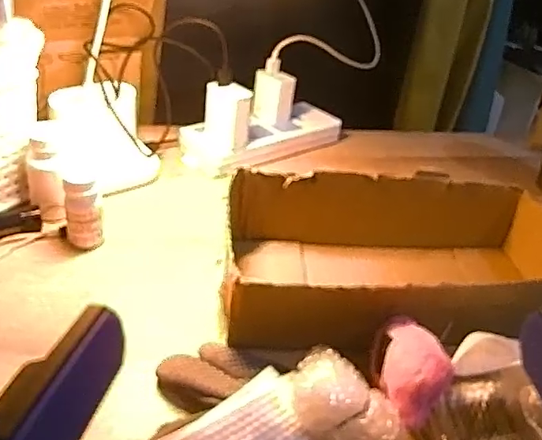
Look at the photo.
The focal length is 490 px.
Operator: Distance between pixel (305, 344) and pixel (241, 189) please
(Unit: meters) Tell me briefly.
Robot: Estimated: 0.129 m.
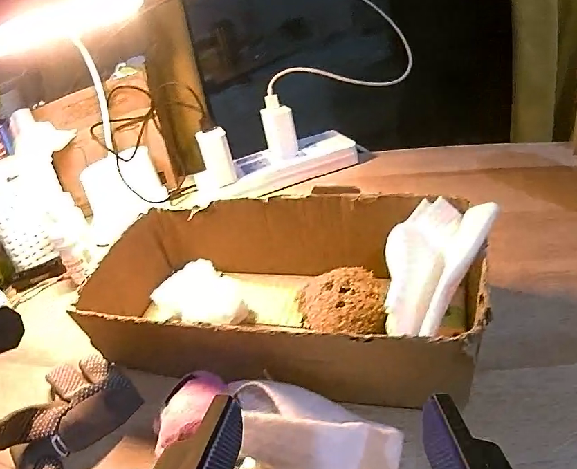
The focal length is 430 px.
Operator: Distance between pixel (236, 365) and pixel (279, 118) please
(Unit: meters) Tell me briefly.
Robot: Estimated: 0.321 m.
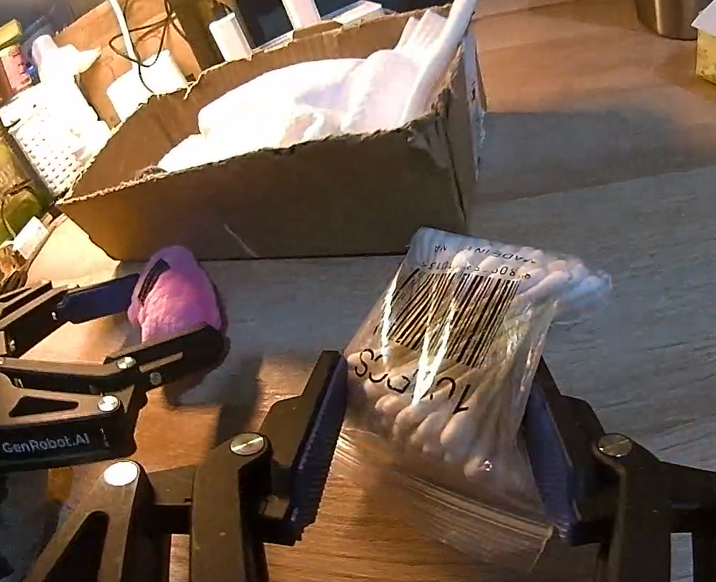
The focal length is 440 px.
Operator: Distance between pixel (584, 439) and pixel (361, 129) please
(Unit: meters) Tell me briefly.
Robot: Estimated: 0.146 m.
